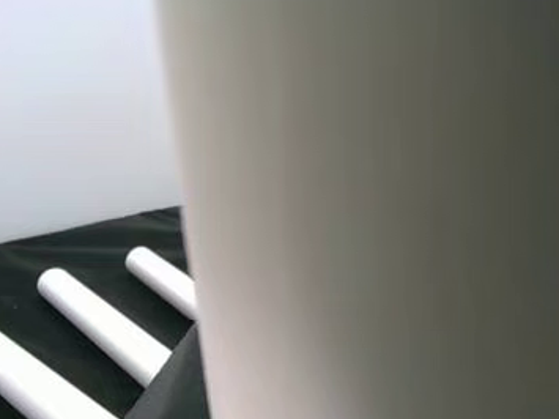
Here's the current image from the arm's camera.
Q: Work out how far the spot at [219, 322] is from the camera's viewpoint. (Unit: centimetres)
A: 7cm
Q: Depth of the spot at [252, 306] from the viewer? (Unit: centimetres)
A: 6cm
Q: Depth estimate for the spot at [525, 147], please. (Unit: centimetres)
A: 5cm
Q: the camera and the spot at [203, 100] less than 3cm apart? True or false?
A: false
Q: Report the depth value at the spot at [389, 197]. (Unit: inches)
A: 2in
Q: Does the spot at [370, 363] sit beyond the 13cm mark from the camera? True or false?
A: false
